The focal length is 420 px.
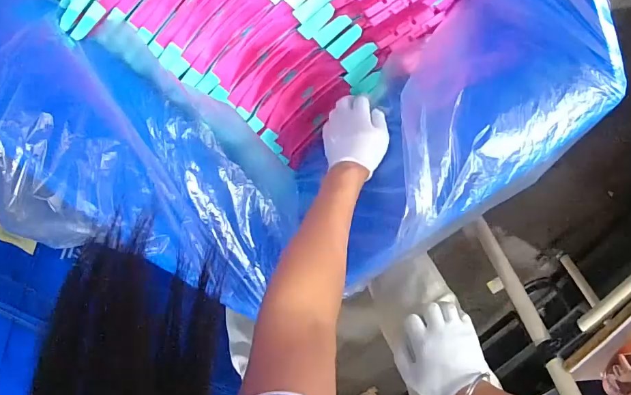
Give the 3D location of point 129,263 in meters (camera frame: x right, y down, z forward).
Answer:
(-0.211, 0.071, 0.438)

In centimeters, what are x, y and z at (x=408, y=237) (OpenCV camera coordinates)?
(10.1, 4.4, 45.6)

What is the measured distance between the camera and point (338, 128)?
0.567 metres

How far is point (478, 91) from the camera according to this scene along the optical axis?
40.7cm

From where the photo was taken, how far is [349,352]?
1447mm

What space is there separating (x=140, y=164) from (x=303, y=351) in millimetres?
260

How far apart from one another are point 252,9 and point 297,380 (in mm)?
484

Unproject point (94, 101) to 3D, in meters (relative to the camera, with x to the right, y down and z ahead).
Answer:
(-0.241, -0.101, 0.402)

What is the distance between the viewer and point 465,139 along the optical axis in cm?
41.3

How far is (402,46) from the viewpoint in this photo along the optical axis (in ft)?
1.921

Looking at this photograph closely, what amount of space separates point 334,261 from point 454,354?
18.3 centimetres

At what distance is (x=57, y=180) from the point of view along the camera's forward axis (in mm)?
357

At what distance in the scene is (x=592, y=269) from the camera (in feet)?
3.882

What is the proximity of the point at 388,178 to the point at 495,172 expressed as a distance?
0.151m

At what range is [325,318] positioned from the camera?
1.196 ft

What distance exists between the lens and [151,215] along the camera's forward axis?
17.00 inches
